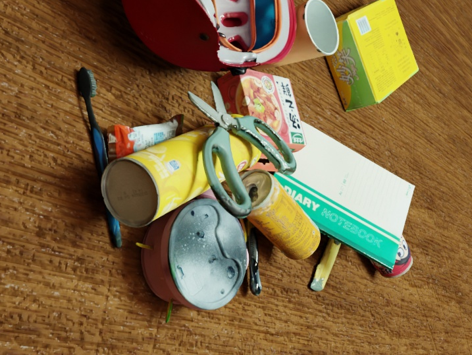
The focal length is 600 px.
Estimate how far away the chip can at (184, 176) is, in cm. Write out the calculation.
Edges: (109, 212), (241, 139)
Real size across the line of sight ≈ 16.5 cm
Size in the image = √((241 - 109)² + (212 - 139)²) = 151 px
Distance from the camera = focal length · real size / size in the image = 600 · 16.5 / 151 = 65.6 cm
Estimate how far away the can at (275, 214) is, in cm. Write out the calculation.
Edges: (240, 175), (310, 255)
Real size across the line of sight ≈ 13.3 cm
Size in the image = √((310 - 240)² + (255 - 175)²) = 106 px
Distance from the camera = focal length · real size / size in the image = 600 · 13.3 / 106 = 75.3 cm
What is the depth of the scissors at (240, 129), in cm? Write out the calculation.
Edges: (210, 82), (294, 172)
Real size across the line of sight ≈ 13.3 cm
Size in the image = √((294 - 210)² + (172 - 82)²) = 123 px
Distance from the camera = focal length · real size / size in the image = 600 · 13.3 / 123 = 64.9 cm
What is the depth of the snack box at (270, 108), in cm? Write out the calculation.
Edges: (215, 80), (303, 134)
Real size across the line of sight ≈ 13.8 cm
Size in the image = √((303 - 215)² + (134 - 80)²) = 103 px
Distance from the camera = focal length · real size / size in the image = 600 · 13.8 / 103 = 80.4 cm
